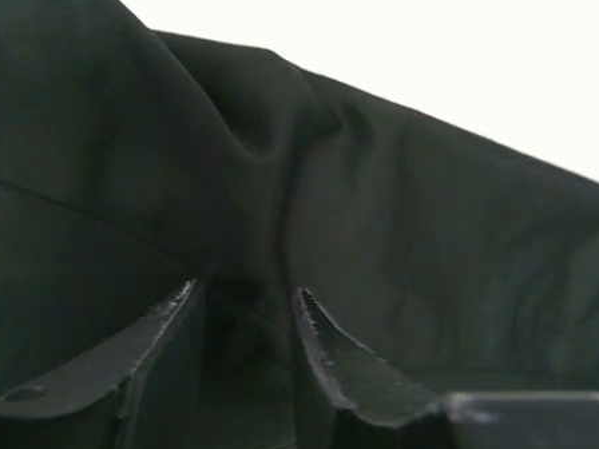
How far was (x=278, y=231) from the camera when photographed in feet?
0.54

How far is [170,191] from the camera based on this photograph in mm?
144

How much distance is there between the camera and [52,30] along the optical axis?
122 millimetres

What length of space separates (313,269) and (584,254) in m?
0.13

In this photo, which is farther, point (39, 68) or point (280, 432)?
point (280, 432)

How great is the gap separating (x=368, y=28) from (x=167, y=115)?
7.3 cm

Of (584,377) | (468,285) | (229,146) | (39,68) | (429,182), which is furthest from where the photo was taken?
(584,377)

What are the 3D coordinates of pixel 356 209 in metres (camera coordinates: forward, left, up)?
(0.176, -0.018, 0.005)

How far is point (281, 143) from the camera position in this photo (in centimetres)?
15.5

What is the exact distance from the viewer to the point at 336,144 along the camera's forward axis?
6.63 inches

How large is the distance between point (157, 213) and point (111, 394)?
8.0 centimetres

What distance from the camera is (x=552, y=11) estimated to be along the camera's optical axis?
202 mm

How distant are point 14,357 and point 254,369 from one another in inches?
2.86

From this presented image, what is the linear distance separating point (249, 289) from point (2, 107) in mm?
85

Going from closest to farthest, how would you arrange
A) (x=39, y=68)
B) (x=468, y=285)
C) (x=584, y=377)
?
(x=39, y=68), (x=468, y=285), (x=584, y=377)

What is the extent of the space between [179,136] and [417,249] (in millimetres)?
98

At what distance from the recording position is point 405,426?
0.110ft

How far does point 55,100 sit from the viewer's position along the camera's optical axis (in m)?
0.13

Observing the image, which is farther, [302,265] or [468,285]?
[468,285]

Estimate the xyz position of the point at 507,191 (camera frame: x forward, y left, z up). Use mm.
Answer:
(201, -77, 12)

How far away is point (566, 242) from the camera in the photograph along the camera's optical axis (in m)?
0.22

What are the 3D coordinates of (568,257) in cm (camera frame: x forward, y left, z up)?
(22.7, -11.3, -1.4)

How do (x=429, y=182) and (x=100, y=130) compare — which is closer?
(x=100, y=130)
